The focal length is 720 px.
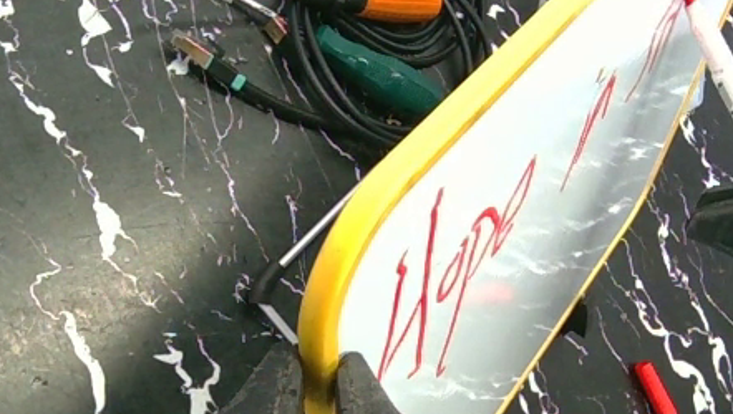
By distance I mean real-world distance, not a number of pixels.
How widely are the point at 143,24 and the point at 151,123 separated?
0.057 metres

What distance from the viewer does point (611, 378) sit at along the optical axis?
1.579ft

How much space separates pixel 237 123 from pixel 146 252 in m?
0.091

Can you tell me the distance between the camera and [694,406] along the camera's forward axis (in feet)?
1.692

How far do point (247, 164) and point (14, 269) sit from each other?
0.132 metres

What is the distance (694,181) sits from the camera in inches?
23.33

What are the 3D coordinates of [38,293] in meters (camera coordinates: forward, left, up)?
(0.315, 0.149, -0.039)

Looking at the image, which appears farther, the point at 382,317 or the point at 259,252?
the point at 259,252

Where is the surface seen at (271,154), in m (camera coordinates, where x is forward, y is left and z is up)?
(0.399, 0.053, 0.028)

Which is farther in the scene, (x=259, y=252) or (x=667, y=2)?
(x=259, y=252)

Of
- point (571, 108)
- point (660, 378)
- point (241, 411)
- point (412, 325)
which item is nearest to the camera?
point (241, 411)

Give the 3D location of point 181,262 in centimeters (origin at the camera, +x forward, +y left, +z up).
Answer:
(35.4, 9.3, -2.8)

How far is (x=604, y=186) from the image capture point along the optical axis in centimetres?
28.9

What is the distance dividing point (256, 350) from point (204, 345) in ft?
0.090

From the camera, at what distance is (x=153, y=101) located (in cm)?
37.3

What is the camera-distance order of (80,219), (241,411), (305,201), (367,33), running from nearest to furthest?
(241,411) < (80,219) < (305,201) < (367,33)

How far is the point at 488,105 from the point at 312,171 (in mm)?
275

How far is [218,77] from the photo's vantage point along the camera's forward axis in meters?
0.391

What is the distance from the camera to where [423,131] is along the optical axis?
130mm

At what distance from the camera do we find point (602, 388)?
0.475 metres

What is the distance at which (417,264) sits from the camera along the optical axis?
0.500 ft

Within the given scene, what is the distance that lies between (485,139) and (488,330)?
10.9 cm
